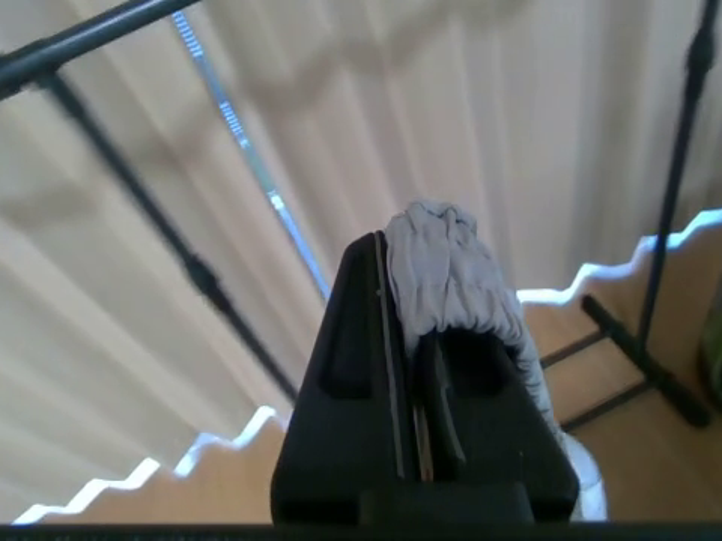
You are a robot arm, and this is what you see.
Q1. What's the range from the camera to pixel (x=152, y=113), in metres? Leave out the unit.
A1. 0.75

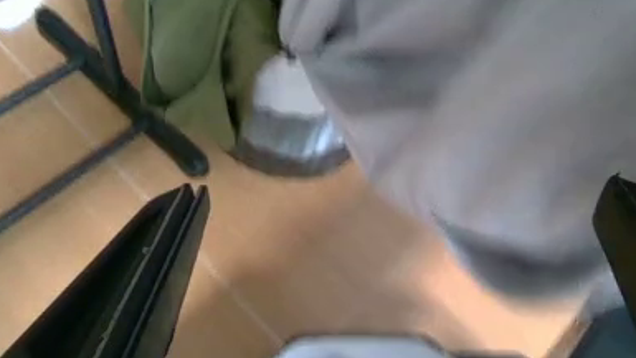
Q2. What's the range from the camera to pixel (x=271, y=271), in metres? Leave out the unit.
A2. 0.84

